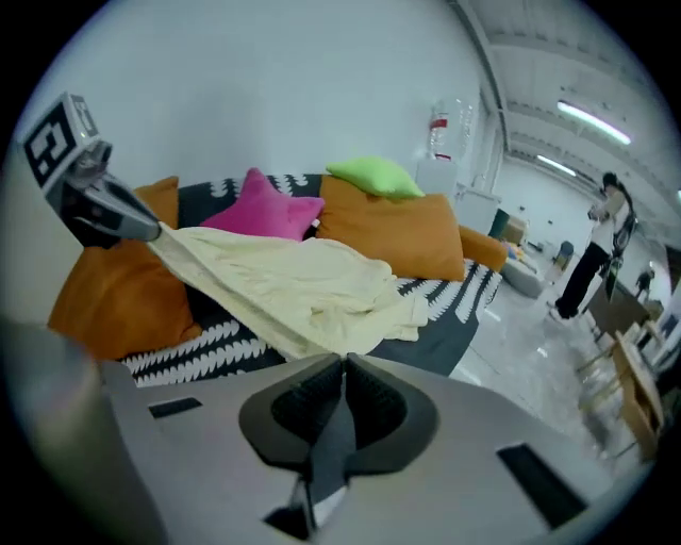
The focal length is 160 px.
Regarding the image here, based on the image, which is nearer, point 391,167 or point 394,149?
point 391,167

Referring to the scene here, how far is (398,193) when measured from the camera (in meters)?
0.530

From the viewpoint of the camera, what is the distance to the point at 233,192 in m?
0.405

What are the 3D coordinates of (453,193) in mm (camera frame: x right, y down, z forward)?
(790, -579, 929)

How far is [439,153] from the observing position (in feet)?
3.112

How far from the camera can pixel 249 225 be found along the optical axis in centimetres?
34.2

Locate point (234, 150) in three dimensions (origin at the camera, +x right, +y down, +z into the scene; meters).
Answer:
(-0.350, -0.406, 0.388)

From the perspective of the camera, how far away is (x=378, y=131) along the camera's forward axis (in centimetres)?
68.1

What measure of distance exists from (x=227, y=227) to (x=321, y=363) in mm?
399

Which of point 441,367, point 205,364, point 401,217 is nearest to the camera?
point 205,364

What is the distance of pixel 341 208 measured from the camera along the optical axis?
0.493 m

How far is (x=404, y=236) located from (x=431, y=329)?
0.276 meters

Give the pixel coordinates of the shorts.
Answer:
(286, 278)

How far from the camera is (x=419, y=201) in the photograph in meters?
0.517

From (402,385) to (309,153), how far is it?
751mm

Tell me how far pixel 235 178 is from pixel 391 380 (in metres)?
0.642

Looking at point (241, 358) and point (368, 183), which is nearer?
point (241, 358)

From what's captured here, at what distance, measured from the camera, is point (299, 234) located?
1.401 ft
